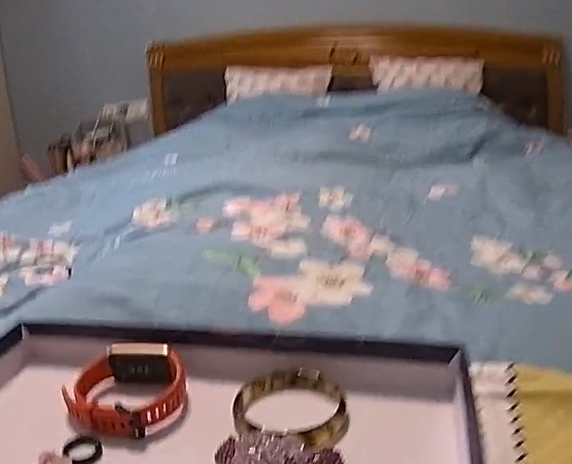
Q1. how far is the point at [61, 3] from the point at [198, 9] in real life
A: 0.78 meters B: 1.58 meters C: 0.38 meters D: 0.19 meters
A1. A: 0.78 meters

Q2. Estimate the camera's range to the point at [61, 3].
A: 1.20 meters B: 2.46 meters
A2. B: 2.46 meters

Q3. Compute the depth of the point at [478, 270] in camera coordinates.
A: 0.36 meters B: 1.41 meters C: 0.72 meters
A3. C: 0.72 meters

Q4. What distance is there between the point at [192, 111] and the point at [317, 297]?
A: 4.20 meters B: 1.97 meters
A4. B: 1.97 meters

